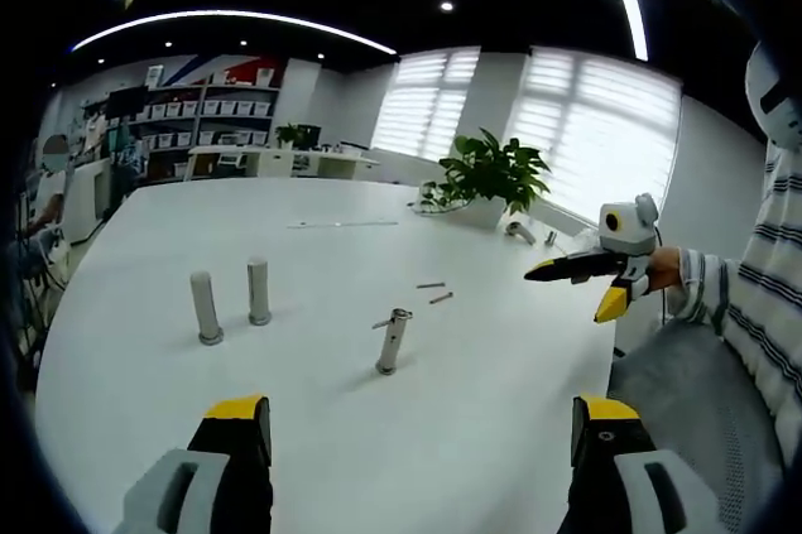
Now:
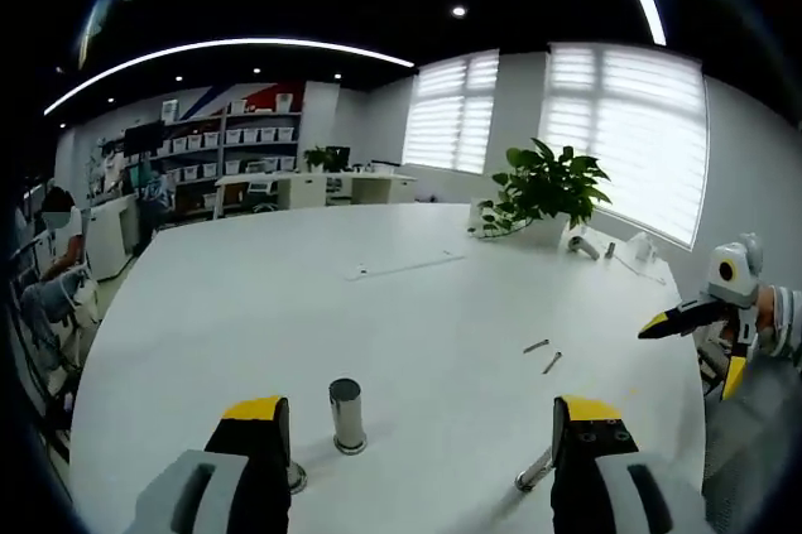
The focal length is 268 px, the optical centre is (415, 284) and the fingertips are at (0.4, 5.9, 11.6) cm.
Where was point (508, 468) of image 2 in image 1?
[373, 355]
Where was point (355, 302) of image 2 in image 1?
[290, 242]
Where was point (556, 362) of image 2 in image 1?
[445, 299]
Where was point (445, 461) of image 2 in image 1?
[324, 339]
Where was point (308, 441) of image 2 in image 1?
[230, 314]
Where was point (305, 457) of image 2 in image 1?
[225, 324]
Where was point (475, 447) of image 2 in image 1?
[351, 336]
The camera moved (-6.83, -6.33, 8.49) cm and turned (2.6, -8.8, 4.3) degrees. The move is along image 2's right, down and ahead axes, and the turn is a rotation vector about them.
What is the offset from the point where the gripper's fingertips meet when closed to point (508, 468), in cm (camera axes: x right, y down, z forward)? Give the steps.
In image 1: (373, 355)
Lens distortion: too large to triangulate
Estimated depth ≈ 16.2 cm
Right of the camera ≈ 7.2 cm
Down from the camera ≈ 14.3 cm
From the fingertips = (right, down, depth) - fingertips = (7.2, 14.3, 16.2) - (0.4, 5.9, 11.6) = (6.8, 8.4, 4.6) cm
Between the fingers? no
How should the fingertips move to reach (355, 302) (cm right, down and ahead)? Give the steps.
In image 1: (290, 242)
Lens distortion: too large to triangulate
Estimated depth ≈ 36.3 cm
Right of the camera ≈ -8.3 cm
Down from the camera ≈ 2.5 cm
From the fingertips = (right, down, depth) - fingertips = (-8.3, 2.5, 36.3) - (0.4, 5.9, 11.6) = (-8.7, -3.4, 24.7) cm
Between the fingers? no
